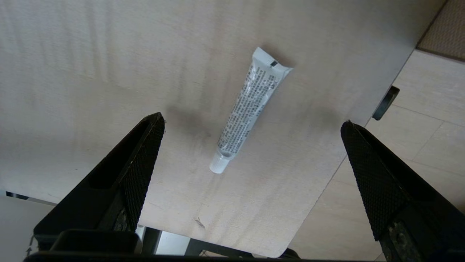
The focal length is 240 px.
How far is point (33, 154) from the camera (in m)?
0.147
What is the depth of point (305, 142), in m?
0.131
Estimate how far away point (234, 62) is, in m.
0.113
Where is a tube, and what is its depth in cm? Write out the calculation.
Pixel: (250, 109)
Edges: (217, 146), (274, 58)
Apparent span = sqrt((274 - 217)^2 + (146 - 58)^2) = 105 px
Real span ≈ 5.7 cm
Depth = focal length * real span / apparent span = 240 * 5.7 / 105 = 13.0 cm
